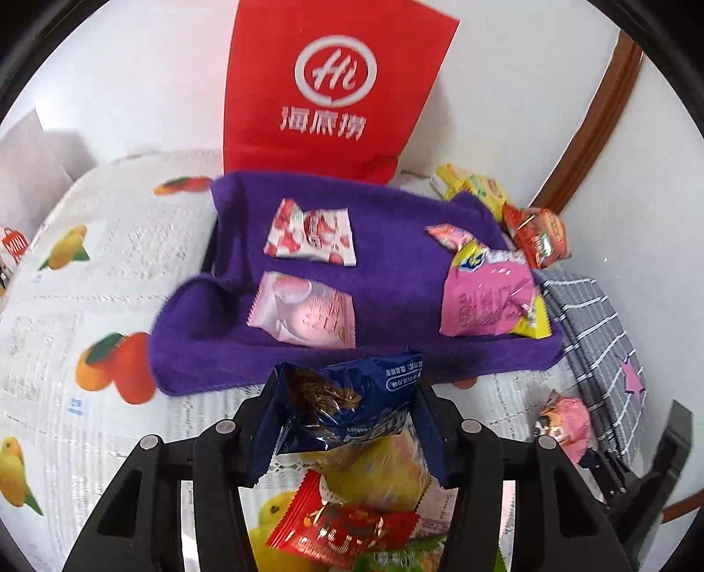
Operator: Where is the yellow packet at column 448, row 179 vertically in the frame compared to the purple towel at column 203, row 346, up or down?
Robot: up
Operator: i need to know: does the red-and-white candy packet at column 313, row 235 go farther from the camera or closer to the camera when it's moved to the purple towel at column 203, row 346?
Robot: closer
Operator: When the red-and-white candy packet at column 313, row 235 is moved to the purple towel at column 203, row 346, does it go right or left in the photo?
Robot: left
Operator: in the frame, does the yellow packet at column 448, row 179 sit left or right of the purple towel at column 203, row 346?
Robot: right
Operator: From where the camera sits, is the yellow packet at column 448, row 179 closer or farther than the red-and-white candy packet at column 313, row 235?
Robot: farther
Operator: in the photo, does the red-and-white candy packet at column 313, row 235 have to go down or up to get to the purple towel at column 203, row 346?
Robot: down
